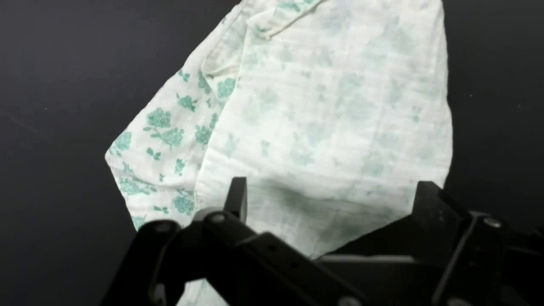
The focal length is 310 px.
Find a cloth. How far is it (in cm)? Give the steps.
Location: (299, 106)
Edges: (126, 128), (451, 128)
Apparent size = 451 - 126 = 325 px
Physical size ≈ 19.1 cm
Distance = focal length × physical size / apparent size = 310 × 19.1 / 325 = 18.2 cm
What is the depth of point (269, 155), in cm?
18.0
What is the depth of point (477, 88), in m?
0.194
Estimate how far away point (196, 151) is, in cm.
20.8
